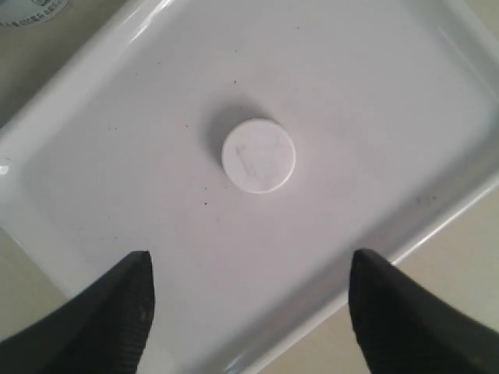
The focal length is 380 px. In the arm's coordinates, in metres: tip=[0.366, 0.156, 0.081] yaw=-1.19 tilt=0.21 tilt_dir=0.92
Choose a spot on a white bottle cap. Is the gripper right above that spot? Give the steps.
White bottle cap: at (260, 155)
Spot straight below the gripper: (266, 200)
Gap right in the image ~ -0.004 m
Gap up in the image ~ 0.027 m
Image right, in the arm's axes = (cos(yaw), sin(yaw)) = (cos(-1.19), sin(-1.19)) = (0.372, -0.928)
Image up, in the arm's axes = (-sin(yaw), cos(yaw)) = (0.928, 0.372)
Move = gap right * image right + gap up * image up = -0.004 * (0.372, -0.928) + 0.027 * (0.928, 0.372) = (0.024, 0.014) m
Target = tip + move = (0.366, 0.156) + (0.024, 0.014) = (0.390, 0.170) m
Length of the move = sqrt(0.024**2 + 0.014**2) = 0.028 m
Lined up (within 0.02 m)? 0.028 >= 0.02, so no
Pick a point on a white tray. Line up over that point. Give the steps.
White tray: at (375, 93)
Spot straight below the gripper: (266, 200)
Gap right in the image ~ 0.056 m
Gap up in the image ~ 0.061 m
Image right, in the arm's axes = (cos(yaw), sin(yaw)) = (cos(-1.19), sin(-1.19)) = (0.372, -0.928)
Image up, in the arm's axes = (-sin(yaw), cos(yaw)) = (0.928, 0.372)
Move = gap right * image right + gap up * image up = 0.056 * (0.372, -0.928) + 0.061 * (0.928, 0.372) = (0.077, -0.029) m
Target = tip + move = (0.366, 0.156) + (0.077, -0.029) = (0.443, 0.127) m
Length of the move = sqrt(0.077**2 + (-0.029)**2) = 0.082 m
Lined up before moving (within 0.02 m)? 0.082 >= 0.02, so no
